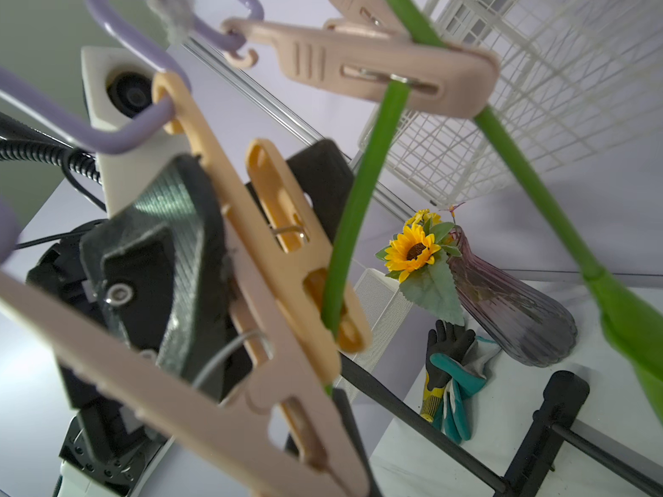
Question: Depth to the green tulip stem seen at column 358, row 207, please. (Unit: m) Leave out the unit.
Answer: 0.062

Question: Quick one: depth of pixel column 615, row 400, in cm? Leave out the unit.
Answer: 33.8

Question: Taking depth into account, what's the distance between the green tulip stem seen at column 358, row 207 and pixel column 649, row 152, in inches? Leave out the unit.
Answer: 14.6

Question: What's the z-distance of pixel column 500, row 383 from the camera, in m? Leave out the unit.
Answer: 0.477

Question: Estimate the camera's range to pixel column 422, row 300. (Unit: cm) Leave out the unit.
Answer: 34.2

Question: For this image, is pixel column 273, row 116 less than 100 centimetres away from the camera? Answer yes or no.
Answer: yes

